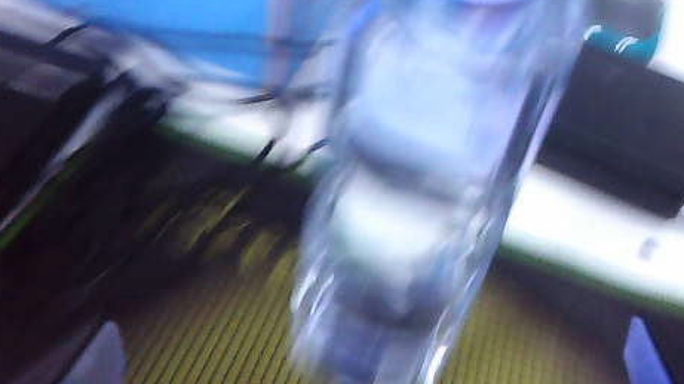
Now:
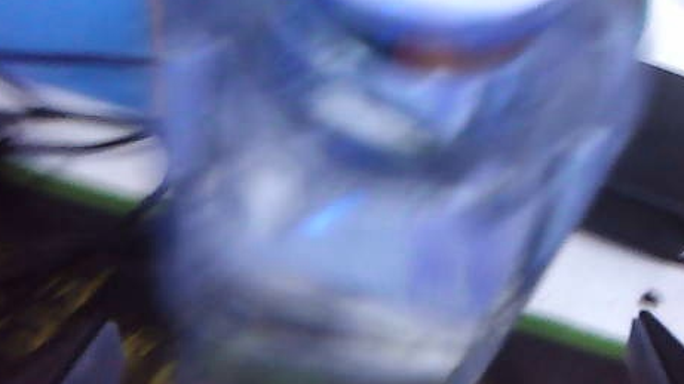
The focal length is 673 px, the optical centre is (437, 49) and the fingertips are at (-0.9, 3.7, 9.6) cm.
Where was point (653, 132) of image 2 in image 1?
[656, 119]
